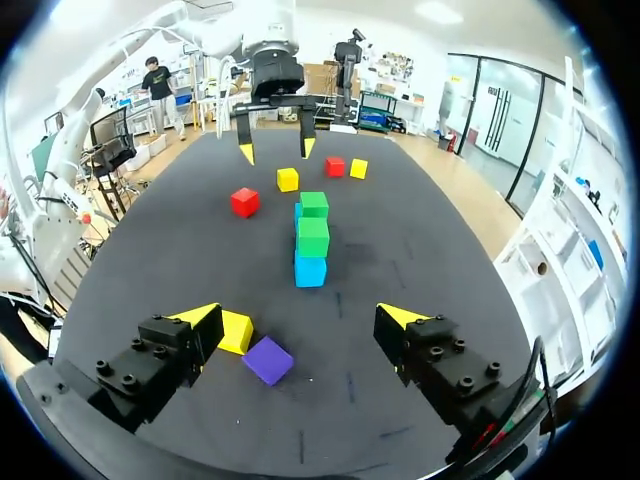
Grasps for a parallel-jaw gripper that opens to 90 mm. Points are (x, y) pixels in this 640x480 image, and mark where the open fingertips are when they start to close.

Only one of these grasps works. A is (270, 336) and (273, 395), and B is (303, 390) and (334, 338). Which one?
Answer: A

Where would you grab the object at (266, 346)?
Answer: [[239, 388], [296, 337]]

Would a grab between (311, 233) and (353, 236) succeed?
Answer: No

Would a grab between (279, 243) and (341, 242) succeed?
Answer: Yes

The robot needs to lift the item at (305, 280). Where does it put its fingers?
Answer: [[285, 253], [335, 254]]

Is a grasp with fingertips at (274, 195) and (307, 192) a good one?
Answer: No

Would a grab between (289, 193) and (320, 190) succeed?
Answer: No

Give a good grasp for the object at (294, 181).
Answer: [[273, 185], [301, 181]]

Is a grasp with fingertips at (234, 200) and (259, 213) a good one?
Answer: Yes

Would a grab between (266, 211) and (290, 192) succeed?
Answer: No

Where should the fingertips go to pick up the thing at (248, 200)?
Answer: [[231, 213], [261, 202]]

